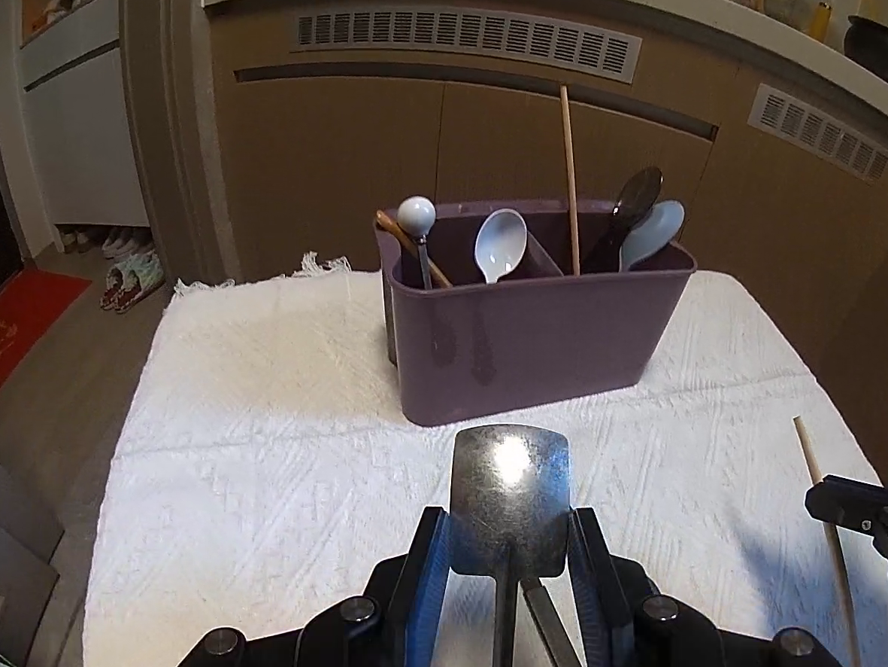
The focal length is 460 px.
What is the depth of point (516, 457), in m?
0.124
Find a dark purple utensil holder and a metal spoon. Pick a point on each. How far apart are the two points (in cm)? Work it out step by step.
Dark purple utensil holder: pixel (540, 336), depth ≈ 26.1 cm
Metal spoon: pixel (644, 186), depth ≈ 28.1 cm
Gap across the image ≈ 13.1 cm
Depth gap = 28.1 − 26.1 = 2.0 cm
Total distance = √(gap across the image² + depth gap²) = √(13.1² + 2.0²) = 13.3 cm
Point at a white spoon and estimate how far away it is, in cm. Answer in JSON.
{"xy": [502, 237], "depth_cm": 27.7}
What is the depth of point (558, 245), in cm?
30.5
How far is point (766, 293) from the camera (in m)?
0.783
